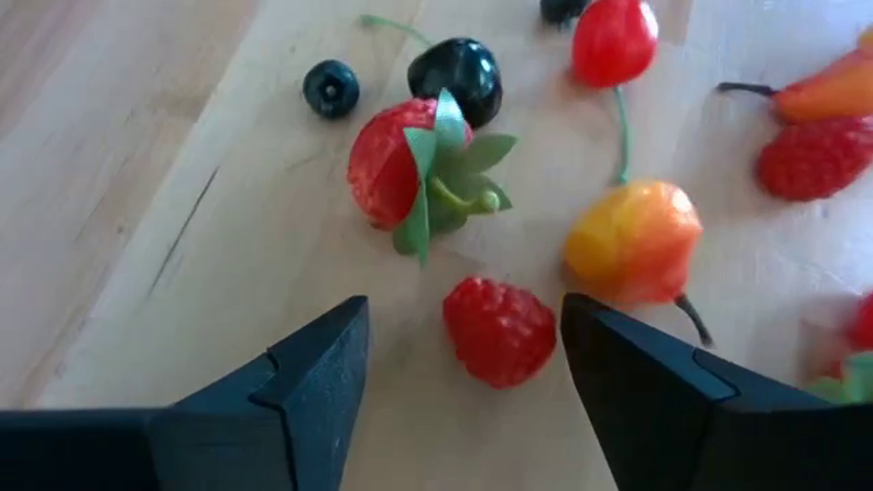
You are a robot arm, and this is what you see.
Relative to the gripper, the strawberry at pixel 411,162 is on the left.
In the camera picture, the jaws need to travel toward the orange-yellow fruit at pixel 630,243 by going up.
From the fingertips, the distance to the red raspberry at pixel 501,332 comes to 12 millimetres.
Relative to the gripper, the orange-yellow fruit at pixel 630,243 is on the right.
